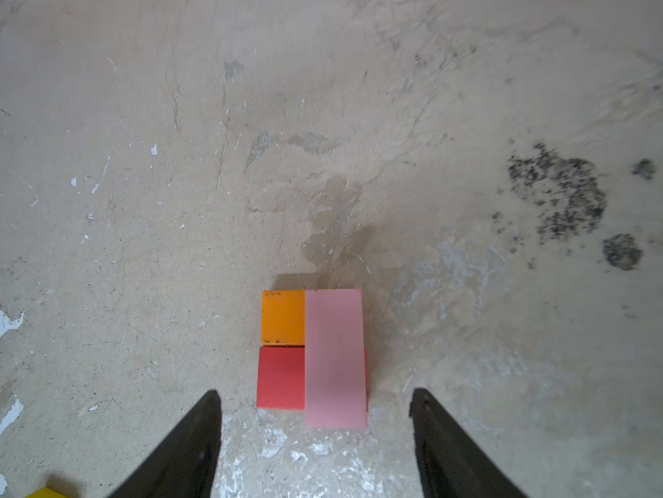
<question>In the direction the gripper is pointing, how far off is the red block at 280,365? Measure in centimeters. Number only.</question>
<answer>4.9</answer>
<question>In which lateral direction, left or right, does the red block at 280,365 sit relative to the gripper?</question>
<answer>left</answer>
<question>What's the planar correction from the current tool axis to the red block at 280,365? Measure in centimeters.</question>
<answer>1.7 to the left, 3.7 down</answer>
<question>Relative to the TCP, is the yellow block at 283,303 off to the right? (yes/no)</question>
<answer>no</answer>
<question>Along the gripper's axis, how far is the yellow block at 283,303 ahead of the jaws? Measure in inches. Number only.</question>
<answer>2.7</answer>
